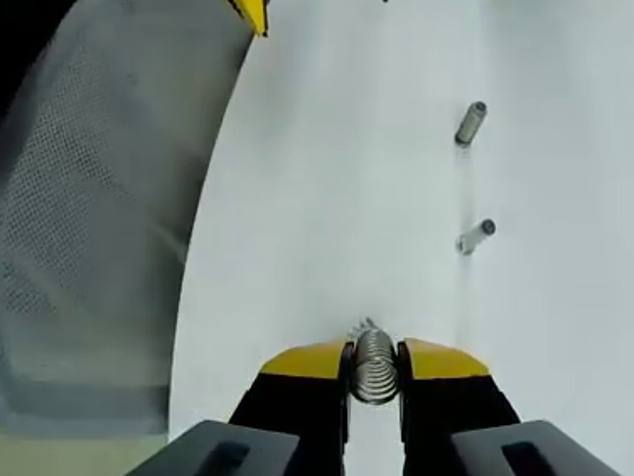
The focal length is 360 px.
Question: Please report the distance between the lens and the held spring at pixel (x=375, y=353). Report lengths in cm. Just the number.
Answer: 11.8

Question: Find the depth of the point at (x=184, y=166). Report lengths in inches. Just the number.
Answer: 13.5

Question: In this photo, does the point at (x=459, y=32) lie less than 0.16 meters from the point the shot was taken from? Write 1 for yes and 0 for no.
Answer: 0

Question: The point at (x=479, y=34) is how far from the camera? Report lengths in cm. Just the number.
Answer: 32.8

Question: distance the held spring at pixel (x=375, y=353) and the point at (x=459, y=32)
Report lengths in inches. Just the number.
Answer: 14.6

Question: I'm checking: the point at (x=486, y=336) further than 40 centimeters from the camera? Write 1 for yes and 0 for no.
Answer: 0

